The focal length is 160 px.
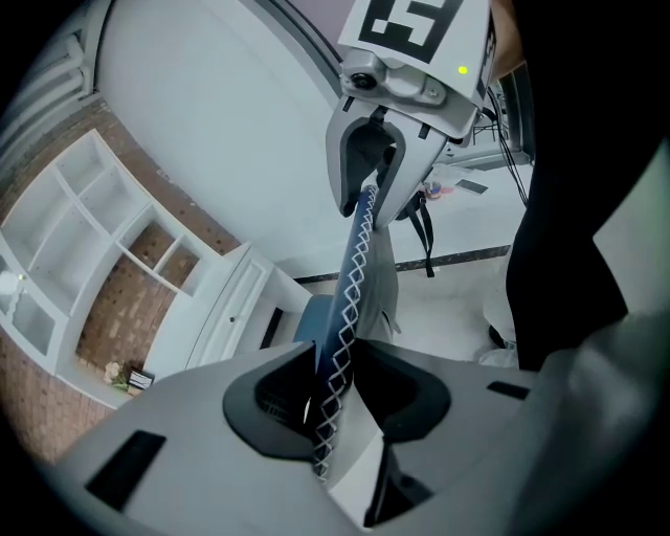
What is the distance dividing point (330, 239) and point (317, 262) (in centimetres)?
28.3

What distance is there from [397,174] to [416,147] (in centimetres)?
2.5

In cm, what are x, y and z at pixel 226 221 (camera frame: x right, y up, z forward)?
(-82.0, 33.9, 106.5)

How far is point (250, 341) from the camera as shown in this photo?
115.0cm

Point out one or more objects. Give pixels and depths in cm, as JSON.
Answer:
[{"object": "blue backrest", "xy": [353, 274], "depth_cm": 10.3}]

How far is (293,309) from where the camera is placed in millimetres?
1299

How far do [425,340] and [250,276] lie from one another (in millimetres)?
908

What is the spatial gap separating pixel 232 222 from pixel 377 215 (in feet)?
4.11

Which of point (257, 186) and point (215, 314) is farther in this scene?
point (257, 186)

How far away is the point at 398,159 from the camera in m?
0.10

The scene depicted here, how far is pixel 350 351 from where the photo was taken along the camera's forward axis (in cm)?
8.5

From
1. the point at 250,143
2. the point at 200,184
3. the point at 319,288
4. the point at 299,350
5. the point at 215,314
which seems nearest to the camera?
the point at 299,350

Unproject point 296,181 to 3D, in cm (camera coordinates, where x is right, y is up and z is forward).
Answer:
(-17.3, 40.3, 69.9)

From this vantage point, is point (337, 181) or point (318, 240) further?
point (318, 240)

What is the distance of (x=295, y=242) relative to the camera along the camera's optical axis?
1069mm

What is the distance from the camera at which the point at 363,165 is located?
14.9cm

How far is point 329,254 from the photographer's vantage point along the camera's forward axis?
109.0 centimetres

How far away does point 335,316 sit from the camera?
94mm
